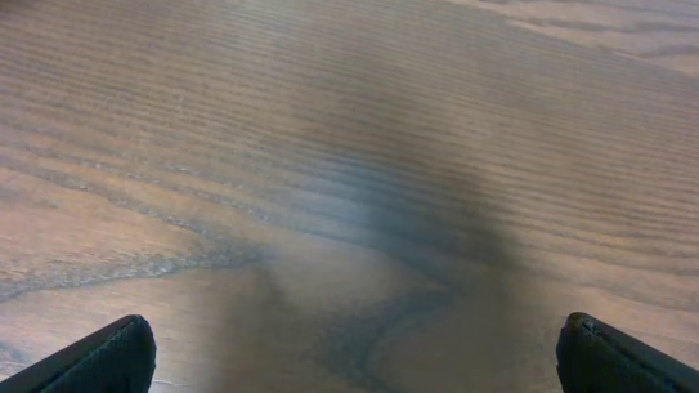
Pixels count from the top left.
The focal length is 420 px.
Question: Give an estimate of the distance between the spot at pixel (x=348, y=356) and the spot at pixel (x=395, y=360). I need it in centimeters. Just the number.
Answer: 1.9

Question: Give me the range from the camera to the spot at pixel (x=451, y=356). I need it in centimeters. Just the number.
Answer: 17.2

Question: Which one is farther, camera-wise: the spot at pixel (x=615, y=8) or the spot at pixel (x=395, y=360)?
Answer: spot at pixel (x=615, y=8)

